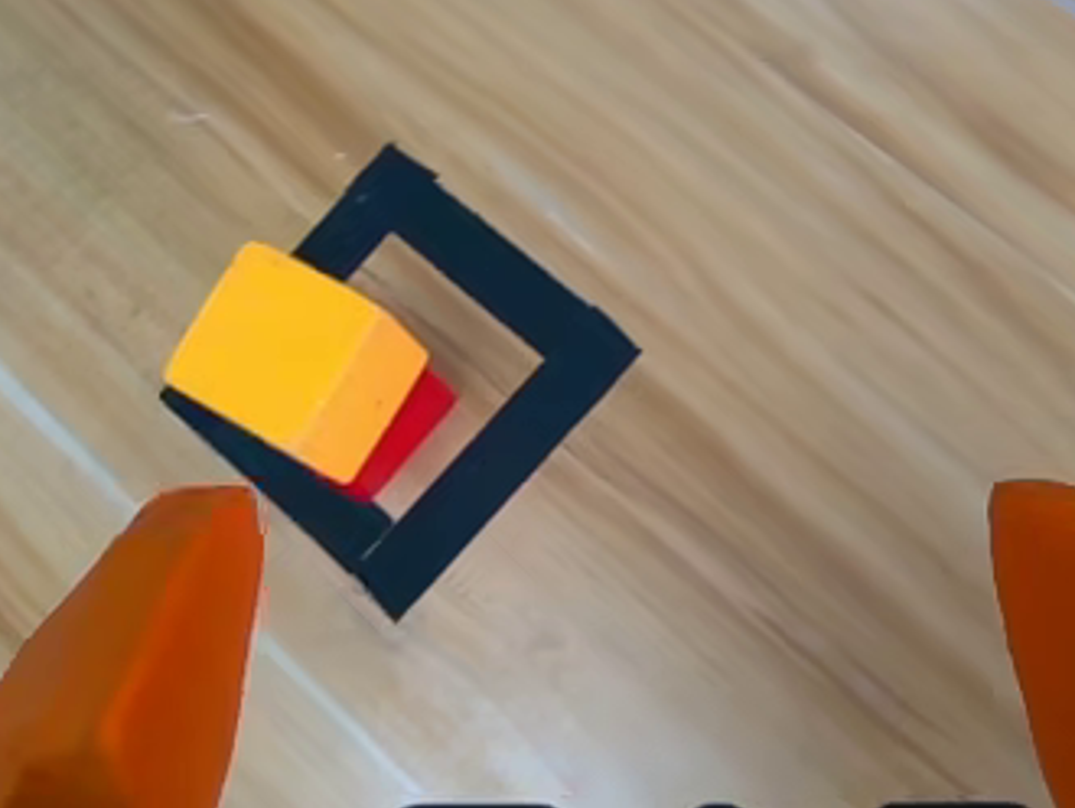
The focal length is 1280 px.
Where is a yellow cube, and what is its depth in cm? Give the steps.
Location: (291, 350)
Opposite edges: (206, 304), (393, 417)
Apparent size = sqrt((393 - 206)^2 + (417 - 304)^2) = 218 px
Real size: about 5.1 cm
Distance from the camera = focal length * real size / apparent size = 1280 * 5.1 / 218 = 29.9 cm
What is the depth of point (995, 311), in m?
0.346
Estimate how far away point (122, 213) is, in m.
0.394
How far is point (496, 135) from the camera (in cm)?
38.0
